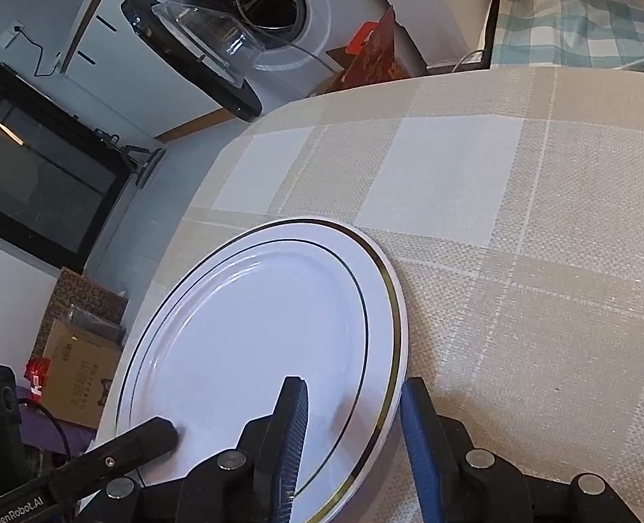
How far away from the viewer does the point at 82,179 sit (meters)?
1.872 m.
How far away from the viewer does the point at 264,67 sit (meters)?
1.009 m.
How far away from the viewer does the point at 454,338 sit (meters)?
0.134 m.
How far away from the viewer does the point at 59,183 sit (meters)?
1.766 m.
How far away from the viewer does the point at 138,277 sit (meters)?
1.497 m.
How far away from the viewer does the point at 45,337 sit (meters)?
1.190 m.
